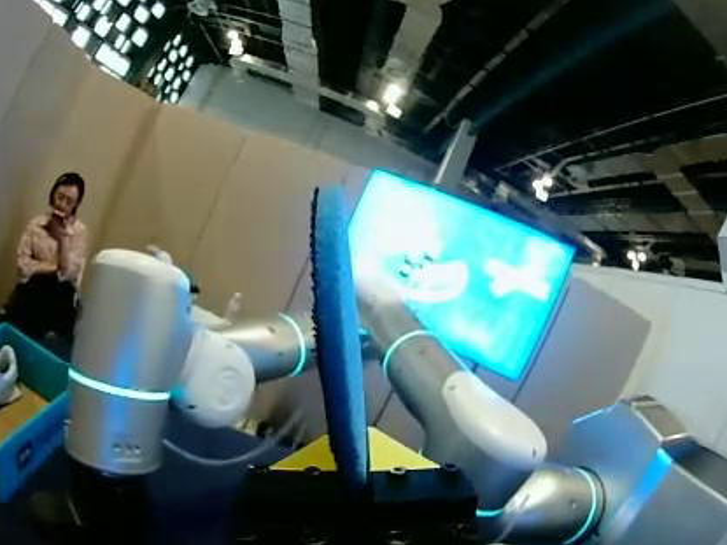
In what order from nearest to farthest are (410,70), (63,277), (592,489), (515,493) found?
(515,493) → (592,489) → (63,277) → (410,70)

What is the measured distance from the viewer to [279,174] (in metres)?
2.320

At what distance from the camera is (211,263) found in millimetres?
2338

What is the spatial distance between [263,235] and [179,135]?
3.419 feet

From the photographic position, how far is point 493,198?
25.422ft

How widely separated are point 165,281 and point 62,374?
2.250ft

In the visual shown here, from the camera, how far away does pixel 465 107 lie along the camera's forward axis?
20.395ft

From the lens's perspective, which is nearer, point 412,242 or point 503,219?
point 503,219

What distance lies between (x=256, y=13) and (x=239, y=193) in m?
5.568

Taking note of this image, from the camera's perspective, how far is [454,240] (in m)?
1.638

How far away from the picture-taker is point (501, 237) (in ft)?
5.110

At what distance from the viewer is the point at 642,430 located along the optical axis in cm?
36.4

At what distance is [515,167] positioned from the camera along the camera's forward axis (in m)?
7.165

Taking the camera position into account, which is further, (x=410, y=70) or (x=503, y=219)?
(x=410, y=70)

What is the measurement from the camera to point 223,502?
2.277 feet

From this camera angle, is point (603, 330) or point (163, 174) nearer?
point (603, 330)

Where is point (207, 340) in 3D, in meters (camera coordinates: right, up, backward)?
(-0.149, -0.065, -0.329)

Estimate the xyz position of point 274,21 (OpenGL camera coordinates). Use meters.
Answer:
(-1.687, 4.830, -5.788)

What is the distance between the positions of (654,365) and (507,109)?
4.996 m

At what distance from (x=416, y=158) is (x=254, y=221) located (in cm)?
619.5

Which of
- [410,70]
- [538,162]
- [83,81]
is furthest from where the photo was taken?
[538,162]

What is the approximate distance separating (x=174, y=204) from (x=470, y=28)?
14.401ft

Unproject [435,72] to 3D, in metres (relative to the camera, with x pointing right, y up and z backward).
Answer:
(1.227, 3.421, -5.604)
